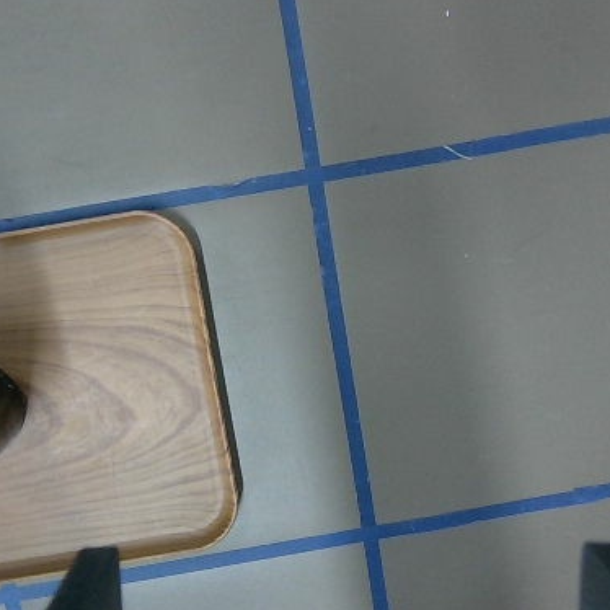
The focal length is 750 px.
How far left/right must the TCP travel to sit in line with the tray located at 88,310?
Close to 0.138m to the left.

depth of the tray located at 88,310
Maybe 0.478m.

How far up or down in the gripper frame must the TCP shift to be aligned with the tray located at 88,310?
Target offset 0.012m up.

